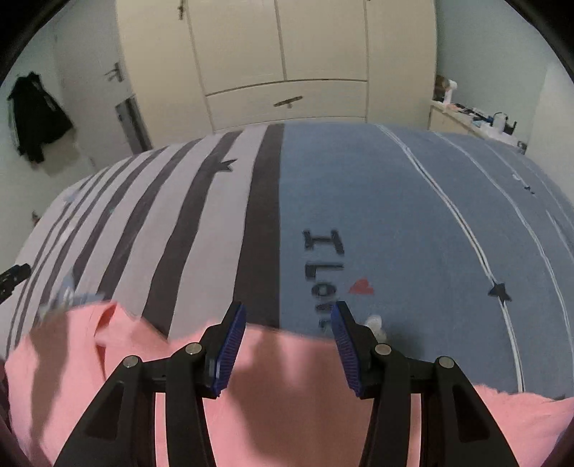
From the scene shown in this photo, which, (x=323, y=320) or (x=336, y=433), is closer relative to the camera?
(x=336, y=433)

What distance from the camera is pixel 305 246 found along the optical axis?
0.751 feet

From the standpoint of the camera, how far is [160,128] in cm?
94.8

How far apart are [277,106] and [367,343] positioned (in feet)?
3.691

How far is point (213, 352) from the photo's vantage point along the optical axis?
0.074m

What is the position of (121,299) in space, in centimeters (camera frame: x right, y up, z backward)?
(-19.9, -6.3, -20.3)

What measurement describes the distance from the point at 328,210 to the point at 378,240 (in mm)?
71

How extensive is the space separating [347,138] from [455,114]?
0.675 m

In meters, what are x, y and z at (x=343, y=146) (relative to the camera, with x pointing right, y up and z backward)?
(0.101, 0.182, -0.364)

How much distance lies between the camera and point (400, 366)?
0.062 m

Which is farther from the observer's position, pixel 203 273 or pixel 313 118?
pixel 313 118

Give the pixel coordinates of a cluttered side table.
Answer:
(473, 119)

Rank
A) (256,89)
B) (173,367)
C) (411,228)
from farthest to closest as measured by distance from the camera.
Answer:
1. (256,89)
2. (411,228)
3. (173,367)

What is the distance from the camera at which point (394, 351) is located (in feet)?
0.229

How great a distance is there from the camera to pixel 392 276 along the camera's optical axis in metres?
0.195

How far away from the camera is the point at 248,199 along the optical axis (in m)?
0.287

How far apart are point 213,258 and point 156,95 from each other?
115.3 centimetres

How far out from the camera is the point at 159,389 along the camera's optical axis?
0.060 metres
